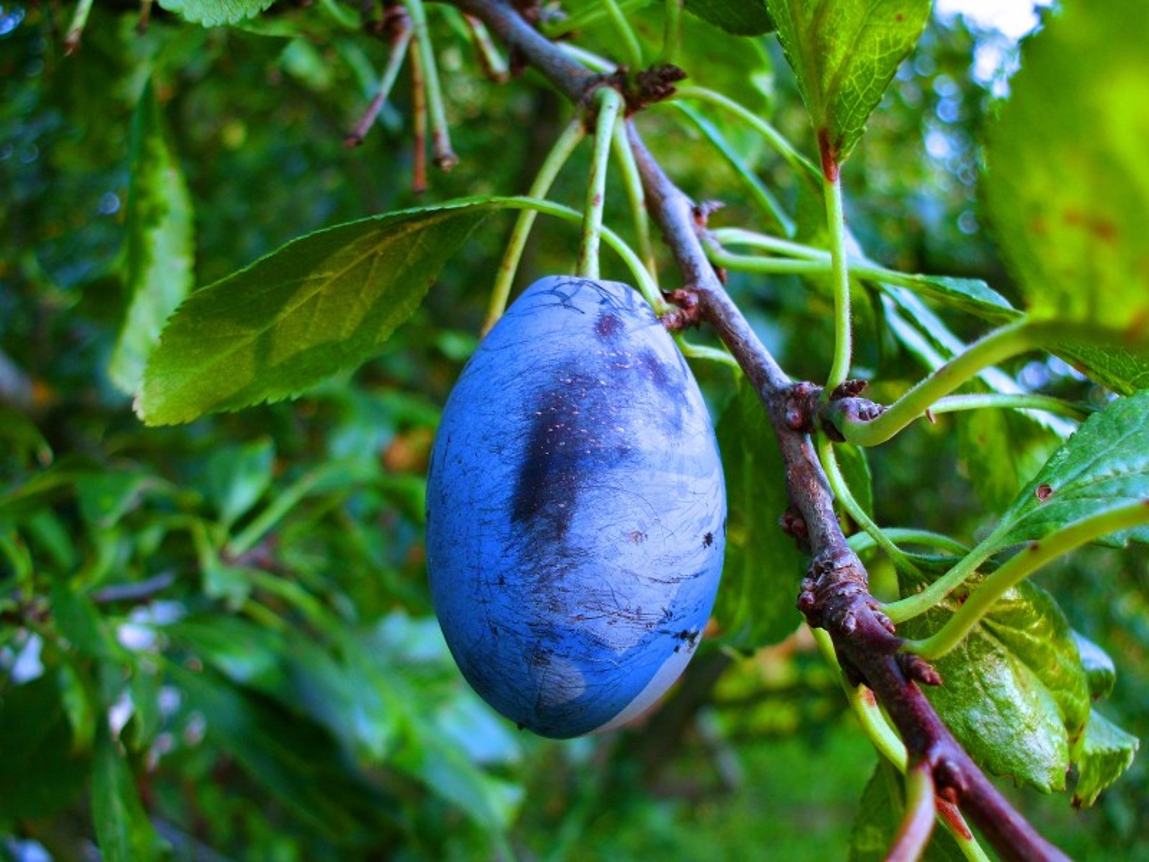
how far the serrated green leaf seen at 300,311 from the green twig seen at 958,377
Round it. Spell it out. three inches
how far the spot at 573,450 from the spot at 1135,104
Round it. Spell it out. two inches
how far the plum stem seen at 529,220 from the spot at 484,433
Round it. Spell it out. one inch
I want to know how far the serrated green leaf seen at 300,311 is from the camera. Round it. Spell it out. seven inches
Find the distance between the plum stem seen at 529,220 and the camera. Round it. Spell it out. seven inches
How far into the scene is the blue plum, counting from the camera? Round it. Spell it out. six inches
